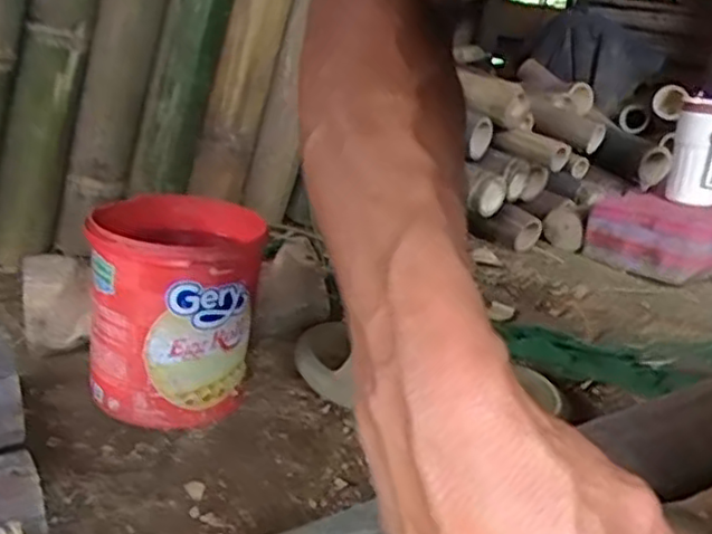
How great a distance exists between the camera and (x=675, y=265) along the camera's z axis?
1.03 metres

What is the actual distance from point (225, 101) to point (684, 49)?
4.427 ft

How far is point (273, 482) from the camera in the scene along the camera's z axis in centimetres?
57.2

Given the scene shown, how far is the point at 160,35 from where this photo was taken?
86.6 cm

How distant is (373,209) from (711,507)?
1.223 feet

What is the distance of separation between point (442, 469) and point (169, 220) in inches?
18.54

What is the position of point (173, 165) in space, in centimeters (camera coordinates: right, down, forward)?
(-22.8, -12.6, 94.8)

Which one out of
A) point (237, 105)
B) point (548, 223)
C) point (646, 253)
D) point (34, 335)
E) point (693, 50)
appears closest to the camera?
point (34, 335)

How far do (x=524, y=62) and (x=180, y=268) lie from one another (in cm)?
122.6

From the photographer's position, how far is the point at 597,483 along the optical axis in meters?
0.23

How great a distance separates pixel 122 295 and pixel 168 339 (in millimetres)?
48

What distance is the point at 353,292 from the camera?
0.27 meters

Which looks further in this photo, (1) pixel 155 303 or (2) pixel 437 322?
(1) pixel 155 303

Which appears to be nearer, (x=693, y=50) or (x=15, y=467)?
(x=15, y=467)

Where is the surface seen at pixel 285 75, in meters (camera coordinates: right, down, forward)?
(-0.089, -0.243, 0.961)

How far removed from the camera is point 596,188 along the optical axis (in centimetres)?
129.1

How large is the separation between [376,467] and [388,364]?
3.7cm

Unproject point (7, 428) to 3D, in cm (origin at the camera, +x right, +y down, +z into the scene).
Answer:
(-20.5, 9.5, 44.6)

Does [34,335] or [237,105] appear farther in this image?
[237,105]

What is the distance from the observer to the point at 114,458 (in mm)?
572

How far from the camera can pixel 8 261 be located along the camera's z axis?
82.6cm

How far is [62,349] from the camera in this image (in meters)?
0.68

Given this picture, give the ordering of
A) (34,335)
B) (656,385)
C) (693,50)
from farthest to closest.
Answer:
1. (693,50)
2. (656,385)
3. (34,335)
